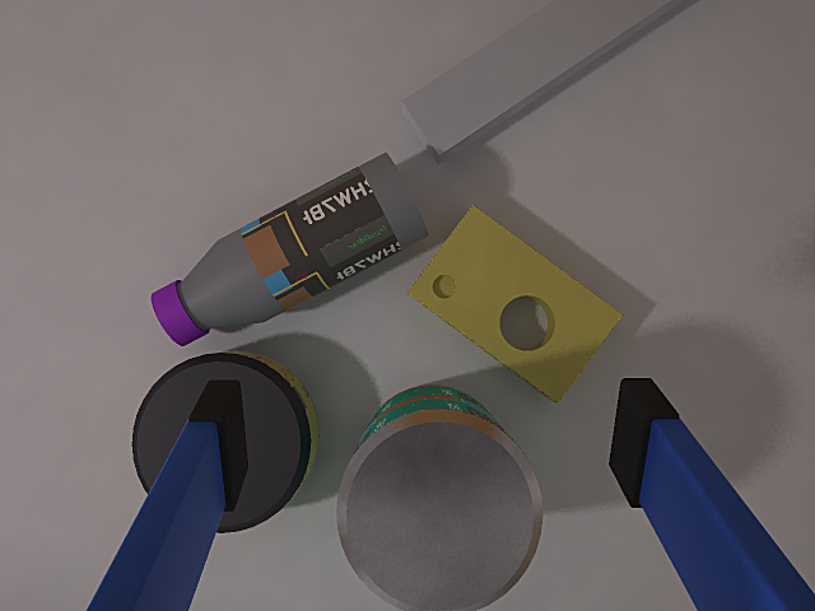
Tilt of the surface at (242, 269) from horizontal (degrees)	1°
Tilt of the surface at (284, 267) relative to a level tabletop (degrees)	20°
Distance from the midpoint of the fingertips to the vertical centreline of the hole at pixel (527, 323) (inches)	2 inches
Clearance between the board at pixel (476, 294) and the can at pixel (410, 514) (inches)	1 inch
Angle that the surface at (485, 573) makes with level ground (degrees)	0°
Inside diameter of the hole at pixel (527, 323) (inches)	1 inch
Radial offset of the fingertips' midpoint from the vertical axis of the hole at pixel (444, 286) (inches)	2 inches
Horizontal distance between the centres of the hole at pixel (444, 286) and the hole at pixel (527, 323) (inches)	2 inches
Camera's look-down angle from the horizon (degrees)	88°
